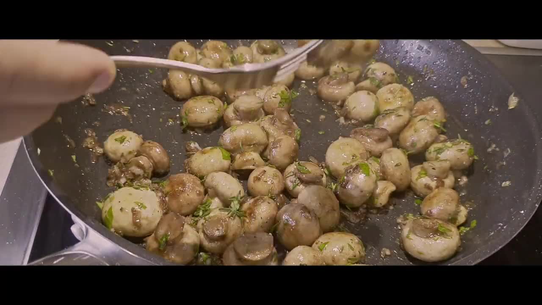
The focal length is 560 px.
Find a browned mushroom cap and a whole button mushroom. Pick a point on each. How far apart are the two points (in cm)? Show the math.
Browned mushroom cap: pixel (253, 245), depth ≈ 28.7 cm
Whole button mushroom: pixel (430, 239), depth ≈ 30.4 cm
Gap across the image ≈ 9.5 cm
Depth gap = 30.4 - 28.7 = 1.7 cm
Distance = sqrt(gap across the image^2 + depth gap^2) = sqrt(9.5^2 + 1.7^2) = 9.7 cm
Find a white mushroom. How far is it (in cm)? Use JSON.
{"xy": [131, 212], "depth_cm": 29.8}
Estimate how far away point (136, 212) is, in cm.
29.8
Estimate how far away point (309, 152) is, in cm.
36.5
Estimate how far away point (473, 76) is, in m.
0.370
